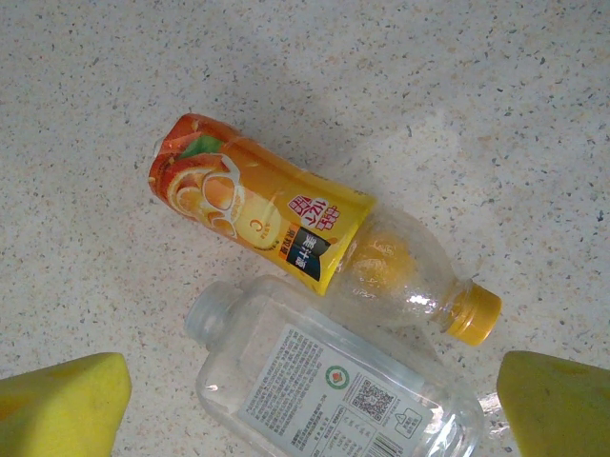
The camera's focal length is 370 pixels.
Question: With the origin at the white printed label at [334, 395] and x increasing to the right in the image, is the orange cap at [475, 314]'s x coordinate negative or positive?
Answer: positive

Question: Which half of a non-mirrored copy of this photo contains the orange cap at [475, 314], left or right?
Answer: right

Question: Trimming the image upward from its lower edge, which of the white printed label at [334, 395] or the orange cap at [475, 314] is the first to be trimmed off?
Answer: the white printed label

